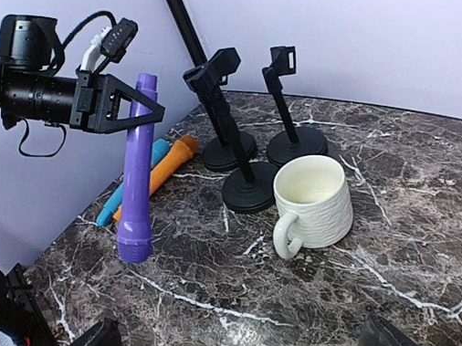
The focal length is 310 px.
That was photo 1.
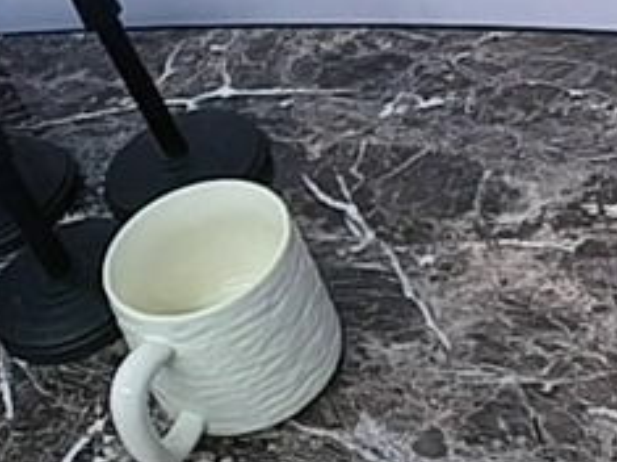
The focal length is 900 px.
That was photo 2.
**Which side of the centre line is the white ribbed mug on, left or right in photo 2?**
left

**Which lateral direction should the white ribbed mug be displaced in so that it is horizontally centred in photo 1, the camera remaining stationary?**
left

